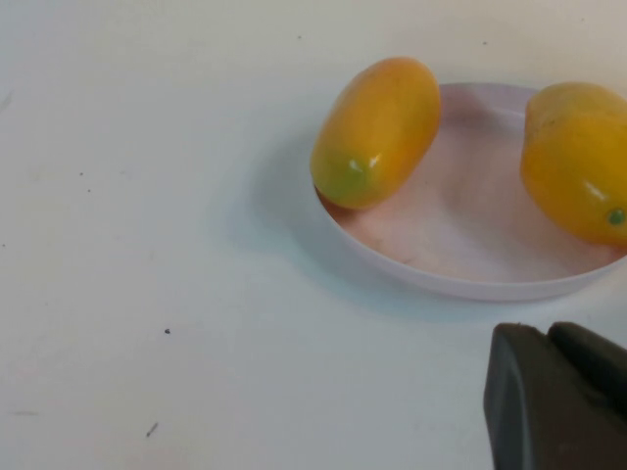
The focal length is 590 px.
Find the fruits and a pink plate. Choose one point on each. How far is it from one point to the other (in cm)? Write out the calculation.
Fruits: pixel (378, 132), depth ≈ 29.0 cm
Pink plate: pixel (461, 254), depth ≈ 29.5 cm
Offset across the image ≈ 7.3 cm
Depth offset = 29.5 − 29.0 = 0.5 cm
Straight-line distance = √(offset across the image² + depth offset²) = √(7.3² + 0.5²) = 7.3 cm
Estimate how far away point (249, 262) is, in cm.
30.9
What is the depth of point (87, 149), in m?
0.41
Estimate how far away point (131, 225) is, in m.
0.34
